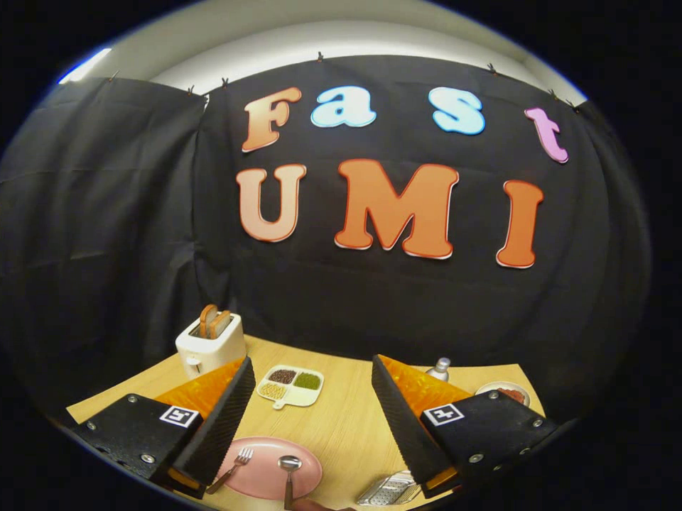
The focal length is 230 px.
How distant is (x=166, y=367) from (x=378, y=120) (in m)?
1.077

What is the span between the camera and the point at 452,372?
1.927ft

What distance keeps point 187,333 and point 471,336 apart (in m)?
0.839

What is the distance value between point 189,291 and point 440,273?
1001mm

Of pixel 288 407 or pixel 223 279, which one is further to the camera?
pixel 223 279

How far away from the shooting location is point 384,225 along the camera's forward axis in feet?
2.181

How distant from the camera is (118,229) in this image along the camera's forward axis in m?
0.572

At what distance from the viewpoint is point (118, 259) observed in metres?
0.588

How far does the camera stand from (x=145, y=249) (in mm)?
693

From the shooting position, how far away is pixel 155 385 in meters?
0.373

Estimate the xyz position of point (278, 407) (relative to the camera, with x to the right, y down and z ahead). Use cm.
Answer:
(-13.4, 40.0, 41.2)

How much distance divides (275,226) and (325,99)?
562 millimetres

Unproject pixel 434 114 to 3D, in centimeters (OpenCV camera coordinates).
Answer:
(30.1, -49.4, 54.4)

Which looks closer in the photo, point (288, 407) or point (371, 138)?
point (288, 407)

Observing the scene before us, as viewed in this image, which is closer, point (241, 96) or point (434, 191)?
point (434, 191)

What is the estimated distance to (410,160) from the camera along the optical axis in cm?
60.4

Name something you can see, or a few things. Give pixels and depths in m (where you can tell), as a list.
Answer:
- white toaster (209, 344): 0.425 m
- wire cutlery holder (388, 490)
- small bottle (440, 369): 0.390 m
- pink plate (266, 475)
- bowl (502, 392)
- fork (239, 461)

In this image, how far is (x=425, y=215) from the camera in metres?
0.623
